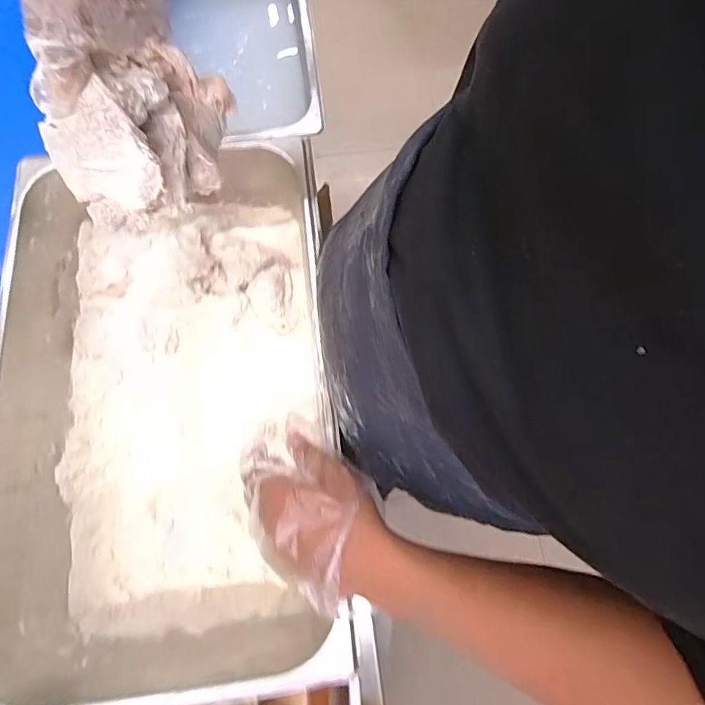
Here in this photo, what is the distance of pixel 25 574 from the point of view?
0.449 meters

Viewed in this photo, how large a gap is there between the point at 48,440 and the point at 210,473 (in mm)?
174

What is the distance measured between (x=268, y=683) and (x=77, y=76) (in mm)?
467

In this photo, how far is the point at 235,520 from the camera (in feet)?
1.716

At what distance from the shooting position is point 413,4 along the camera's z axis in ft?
5.704

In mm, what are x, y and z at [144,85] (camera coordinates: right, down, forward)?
(-152, -195, 302)

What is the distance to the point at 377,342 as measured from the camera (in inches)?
11.80

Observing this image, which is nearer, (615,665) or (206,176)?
(615,665)

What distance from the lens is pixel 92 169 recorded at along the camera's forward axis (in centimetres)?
31.4

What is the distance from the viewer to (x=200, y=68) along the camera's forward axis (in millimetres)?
584

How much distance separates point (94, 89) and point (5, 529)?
1.299ft

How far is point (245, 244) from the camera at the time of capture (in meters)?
0.564

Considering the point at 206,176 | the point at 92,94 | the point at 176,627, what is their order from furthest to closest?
1. the point at 176,627
2. the point at 206,176
3. the point at 92,94

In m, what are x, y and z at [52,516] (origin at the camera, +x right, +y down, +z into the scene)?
(-0.316, 0.168, 0.488)

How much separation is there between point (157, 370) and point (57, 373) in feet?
0.342

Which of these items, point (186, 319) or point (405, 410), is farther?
point (186, 319)

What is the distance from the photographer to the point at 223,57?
0.592m

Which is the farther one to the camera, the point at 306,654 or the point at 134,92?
the point at 306,654

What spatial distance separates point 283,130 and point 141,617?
57.8 centimetres

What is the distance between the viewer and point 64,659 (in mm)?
455

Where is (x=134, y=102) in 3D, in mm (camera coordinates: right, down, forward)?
(-157, -181, 302)

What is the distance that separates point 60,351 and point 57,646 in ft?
0.951

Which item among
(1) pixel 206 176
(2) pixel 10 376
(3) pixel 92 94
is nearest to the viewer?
(3) pixel 92 94
